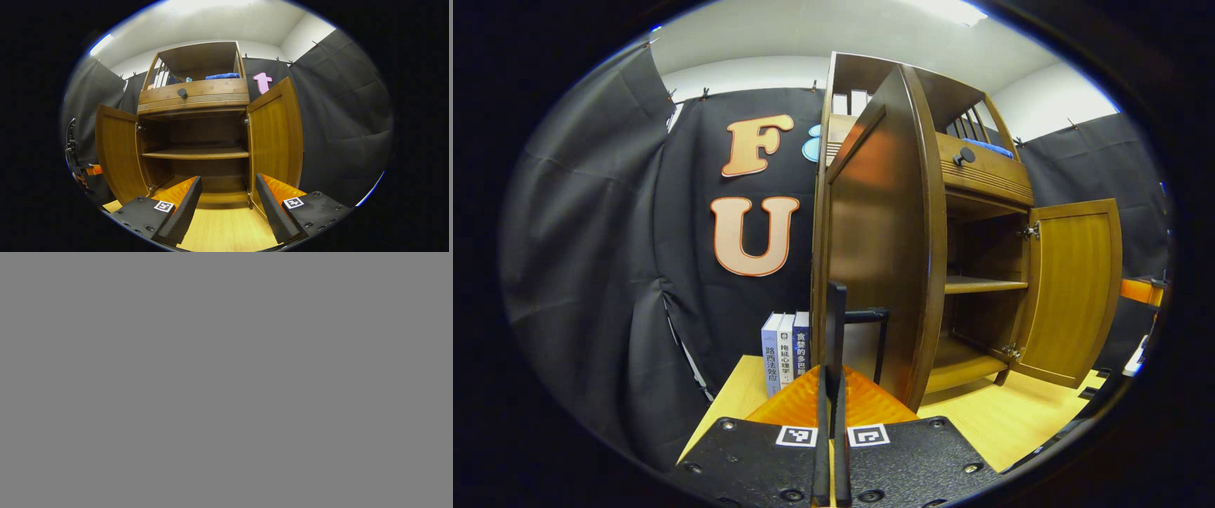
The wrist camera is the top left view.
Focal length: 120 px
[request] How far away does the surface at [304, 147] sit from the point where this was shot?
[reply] 89.5 cm
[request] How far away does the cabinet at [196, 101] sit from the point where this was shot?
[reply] 45.6 cm
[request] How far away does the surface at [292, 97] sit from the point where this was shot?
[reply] 19.0 cm
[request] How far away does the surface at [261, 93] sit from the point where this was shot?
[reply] 95.6 cm
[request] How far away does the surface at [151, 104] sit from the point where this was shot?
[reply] 45.2 cm
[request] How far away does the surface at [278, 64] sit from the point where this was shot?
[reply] 103.2 cm
